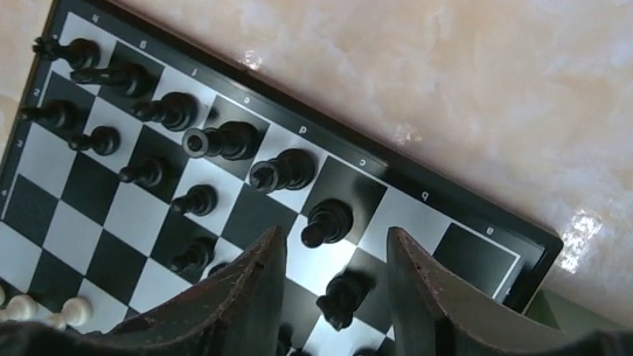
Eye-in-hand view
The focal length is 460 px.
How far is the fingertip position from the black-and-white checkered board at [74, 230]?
approx. 180 millimeters
